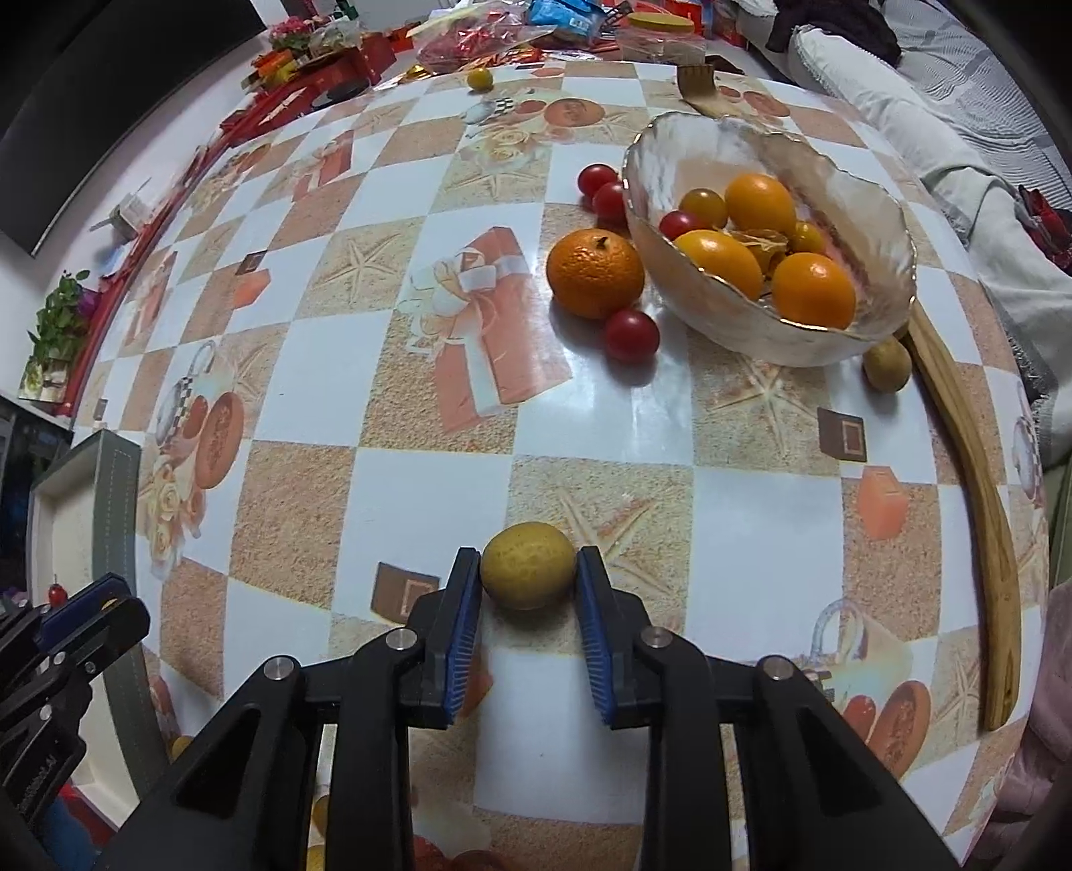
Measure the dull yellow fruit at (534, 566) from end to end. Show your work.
Physical size ≈ 2.6 cm
Edges: (481, 566), (574, 566)
Size in the image = 574 − 481 = 93 px
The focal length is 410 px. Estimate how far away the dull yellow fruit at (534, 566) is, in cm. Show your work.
Depth = focal length × physical size / size in the image = 410 × 2.6 / 93 = 11.5 cm
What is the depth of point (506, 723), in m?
0.117
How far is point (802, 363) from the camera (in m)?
0.115
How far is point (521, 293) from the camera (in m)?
0.163
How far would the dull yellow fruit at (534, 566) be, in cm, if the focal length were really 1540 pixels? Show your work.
Depth = focal length × physical size / size in the image = 1540 × 2.6 / 93 = 43.1 cm
